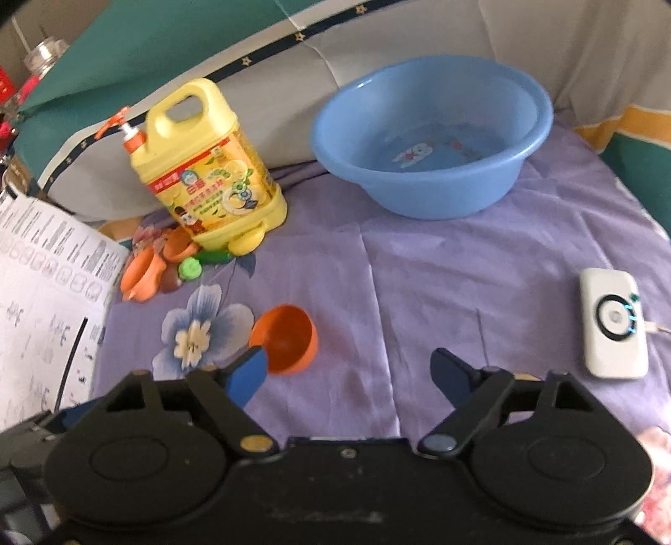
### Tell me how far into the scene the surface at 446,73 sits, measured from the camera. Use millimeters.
The z-distance from the camera to the surface at 446,73 is 350 millimeters.

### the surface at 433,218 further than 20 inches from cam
No.

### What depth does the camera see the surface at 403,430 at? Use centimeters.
The surface at 403,430 has a depth from the camera of 21.5 centimeters.

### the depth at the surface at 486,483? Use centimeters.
Relative to the camera, the surface at 486,483 sits at a depth of 4.1 centimeters.

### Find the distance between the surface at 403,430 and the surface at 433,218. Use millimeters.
The surface at 403,430 and the surface at 433,218 are 214 millimeters apart.

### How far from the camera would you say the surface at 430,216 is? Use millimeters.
The surface at 430,216 has a depth from the camera of 319 millimeters.

